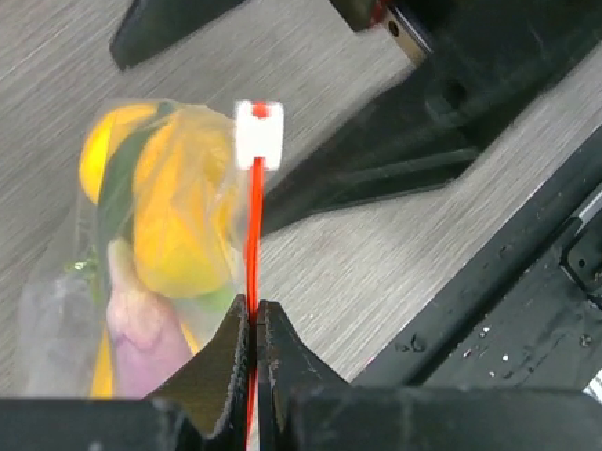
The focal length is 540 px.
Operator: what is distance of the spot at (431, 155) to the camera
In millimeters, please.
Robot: It's about 162 millimeters away.
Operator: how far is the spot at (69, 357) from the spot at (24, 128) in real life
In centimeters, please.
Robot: Just about 16.1 centimeters.
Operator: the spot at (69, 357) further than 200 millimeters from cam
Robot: yes
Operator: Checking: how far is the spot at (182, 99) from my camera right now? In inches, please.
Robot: About 15.6 inches.
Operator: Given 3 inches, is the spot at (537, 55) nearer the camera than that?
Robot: no
